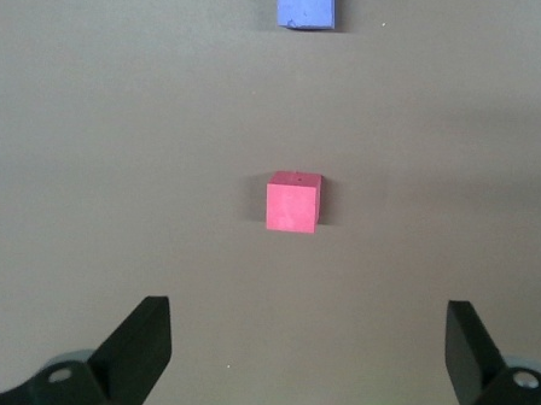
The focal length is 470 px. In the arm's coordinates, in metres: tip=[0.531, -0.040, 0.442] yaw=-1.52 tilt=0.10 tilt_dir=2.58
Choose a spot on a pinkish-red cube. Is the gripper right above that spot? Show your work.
Pinkish-red cube: at (295, 201)
Where the gripper would land: (349, 141)
Error right in the picture ≈ -0.064 m
Error up in the picture ≈ -0.065 m
Picture right, in the arm's axes = (cos(yaw), sin(yaw)) = (cos(-1.52), sin(-1.52)) = (0.051, -0.999)
Picture up, in the arm's axes = (-sin(yaw), cos(yaw)) = (0.999, 0.051)
Move = error right × picture right + error up × picture up = -0.064 × (0.051, -0.999) + (-0.065) × (0.999, 0.051) = (-0.068, 0.061) m
New position = tip + move = (0.531, -0.040) + (-0.068, 0.061) = (0.463, 0.021) m
Length of the move = √((-0.068)² + 0.061²) = 0.091 m
Lined up (within 0.02 m)? 0.091 ≥ 0.02, so no
